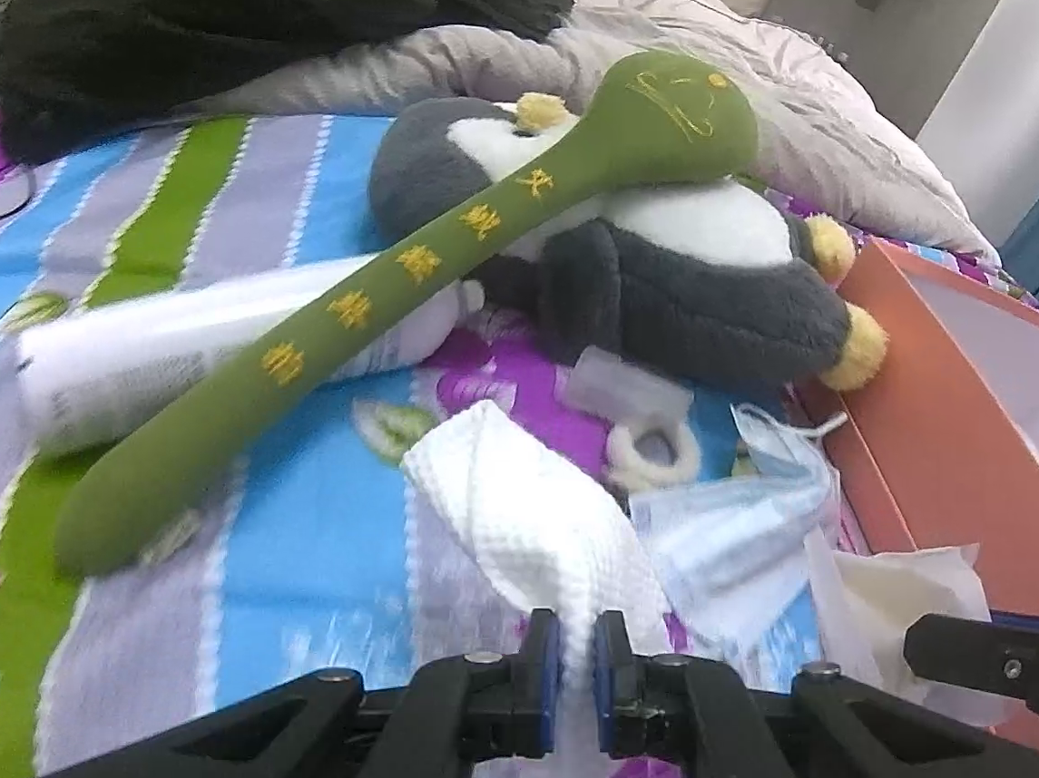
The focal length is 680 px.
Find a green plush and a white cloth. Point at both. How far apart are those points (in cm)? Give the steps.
Green plush: at (666, 118), depth ≈ 34.1 cm
White cloth: at (544, 531), depth ≈ 17.1 cm
Offset in the image plane ≈ 21.9 cm
Depth offset = 34.1 - 17.1 = 17.0 cm
Distance = √(offset in the image plane² + depth offset²) = √(21.9² + 17.0²) = 27.7 cm
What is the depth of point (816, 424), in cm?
44.1
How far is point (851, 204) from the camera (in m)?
0.676
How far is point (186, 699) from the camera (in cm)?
19.8
